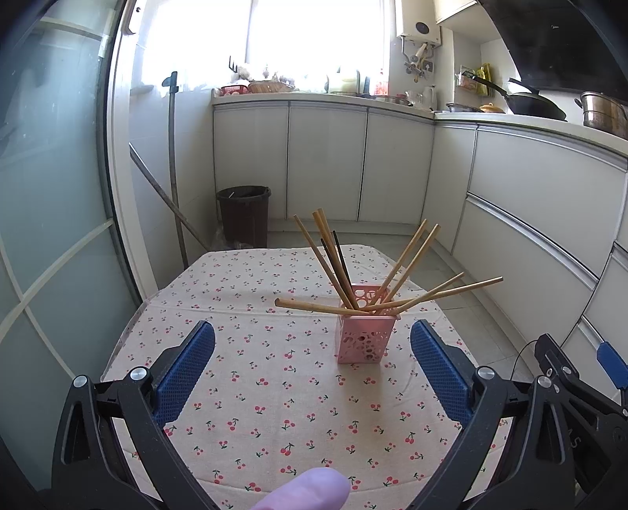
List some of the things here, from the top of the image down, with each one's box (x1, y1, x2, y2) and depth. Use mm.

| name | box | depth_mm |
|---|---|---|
| wicker basket | [248, 80, 294, 93] | 1059 |
| red plastic basket | [221, 85, 250, 96] | 1052 |
| stainless steel pot | [446, 103, 483, 113] | 971 |
| brown trash can | [217, 186, 271, 248] | 1004 |
| wooden chopstick | [312, 210, 359, 310] | 334 |
| pink plastic holder | [335, 285, 400, 364] | 312 |

